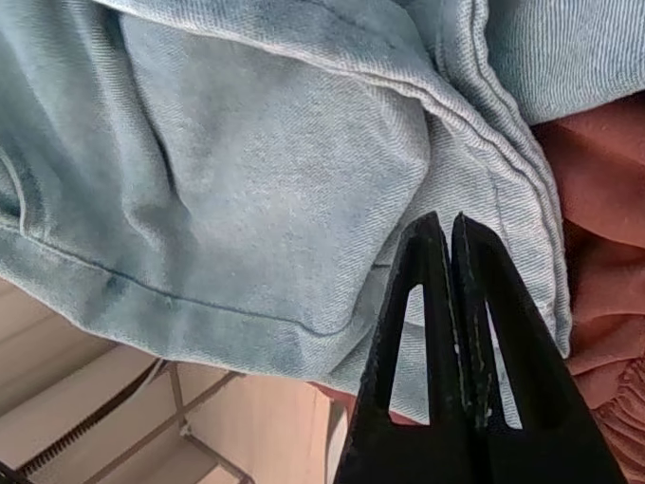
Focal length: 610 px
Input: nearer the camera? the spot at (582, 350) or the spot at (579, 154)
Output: the spot at (579, 154)
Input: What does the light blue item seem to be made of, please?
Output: It seems to be made of denim.
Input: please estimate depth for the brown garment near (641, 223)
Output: approximately 0.176 meters
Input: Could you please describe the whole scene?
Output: Light blue denim fabric with stitched seams fills much of the view, with reddish-brown gathered fabric beside it on the right. The black jaws of a gripper reach in from the bottom, in front of the denim. At the lower left there is a pale surface, along with thin metal bars and a dark, ridged, cable-like item.
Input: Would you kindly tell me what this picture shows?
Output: It shows a black gripper in front of light blue denim, with some reddish-brown fabric next to it.
